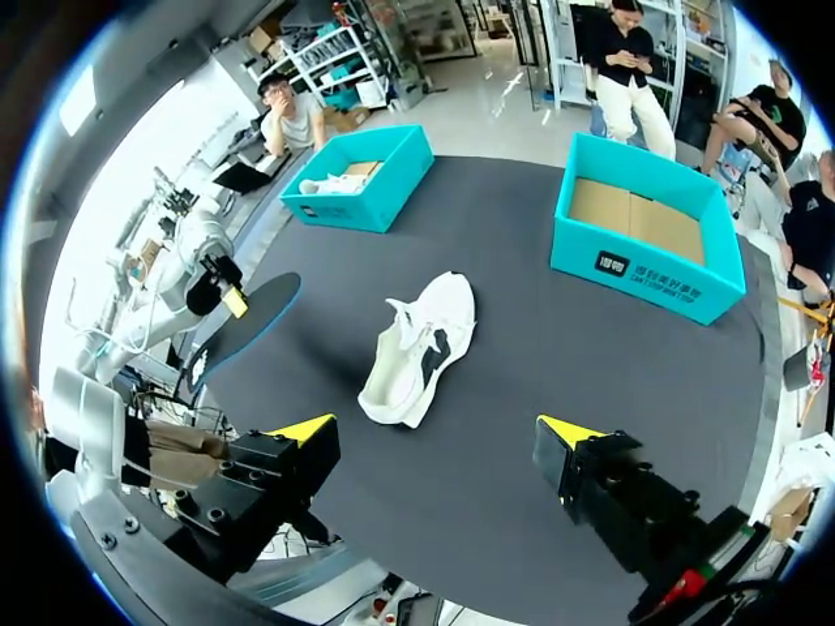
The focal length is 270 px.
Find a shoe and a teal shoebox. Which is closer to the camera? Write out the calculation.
Shoe: at (427, 338), depth ≈ 41.1 cm
Teal shoebox: at (642, 222), depth ≈ 45.8 cm
Compare the depths: 41.1 < 45.8
Closer: shoe
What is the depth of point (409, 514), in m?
0.388
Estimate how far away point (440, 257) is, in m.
0.571
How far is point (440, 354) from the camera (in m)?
0.435
